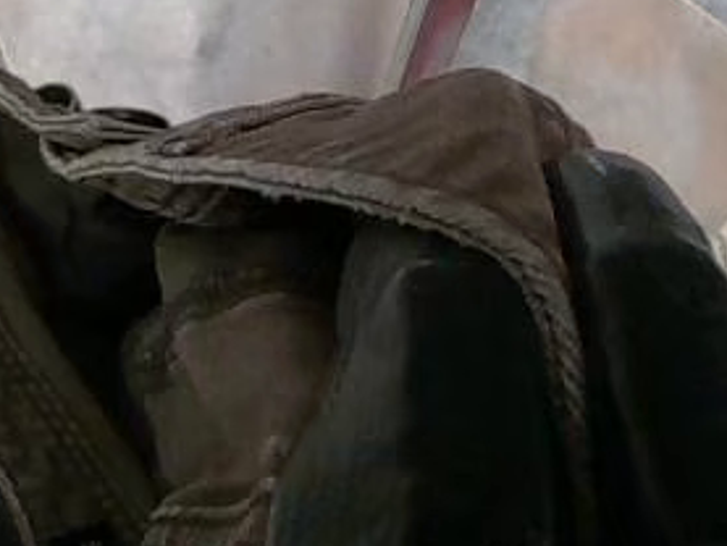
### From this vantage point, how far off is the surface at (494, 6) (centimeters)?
Its depth is about 64.1 cm.

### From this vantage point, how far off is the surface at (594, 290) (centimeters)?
Its depth is about 6.9 cm.

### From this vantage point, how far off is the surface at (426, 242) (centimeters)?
Its depth is about 7.6 cm.

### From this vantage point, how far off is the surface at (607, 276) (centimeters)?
Its depth is about 6.9 cm.

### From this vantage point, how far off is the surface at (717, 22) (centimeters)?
Its depth is about 67.2 cm.

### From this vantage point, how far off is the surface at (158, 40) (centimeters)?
Its depth is about 60.5 cm.

